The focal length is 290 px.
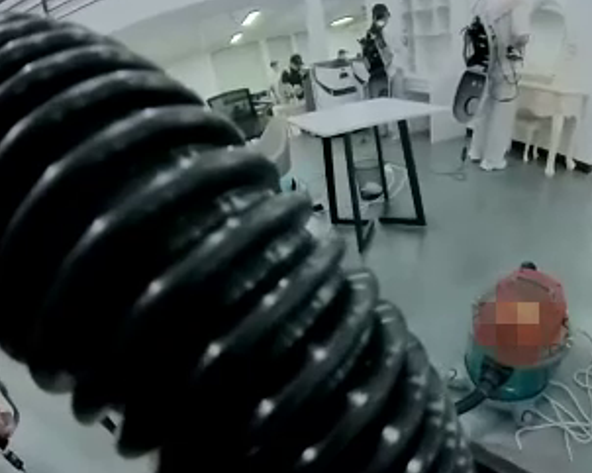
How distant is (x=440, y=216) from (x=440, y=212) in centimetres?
7.0

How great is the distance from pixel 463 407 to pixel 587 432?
0.574 meters

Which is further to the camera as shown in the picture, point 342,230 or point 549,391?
point 342,230

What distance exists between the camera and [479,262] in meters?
1.465

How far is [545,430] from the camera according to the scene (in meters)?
0.619

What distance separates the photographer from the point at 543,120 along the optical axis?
2.212 metres

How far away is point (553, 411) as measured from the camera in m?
0.653

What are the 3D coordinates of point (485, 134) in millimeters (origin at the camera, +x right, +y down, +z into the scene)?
(1707, -1065, 2429)

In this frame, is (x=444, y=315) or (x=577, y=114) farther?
(x=577, y=114)

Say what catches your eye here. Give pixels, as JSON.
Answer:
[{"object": "vacuum hose", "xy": [171, 275]}, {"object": "loose white cord", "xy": [589, 419]}]

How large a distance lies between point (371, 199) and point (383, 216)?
0.389 metres

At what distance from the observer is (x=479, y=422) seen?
0.758 metres

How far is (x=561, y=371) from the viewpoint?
752 mm

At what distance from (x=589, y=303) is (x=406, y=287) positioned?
3.209 feet

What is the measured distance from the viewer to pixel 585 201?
5.421ft

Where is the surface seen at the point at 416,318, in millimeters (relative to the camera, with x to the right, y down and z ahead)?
(554, 385, 1278)

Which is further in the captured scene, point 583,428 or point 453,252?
point 453,252

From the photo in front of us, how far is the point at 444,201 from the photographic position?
216.9 cm
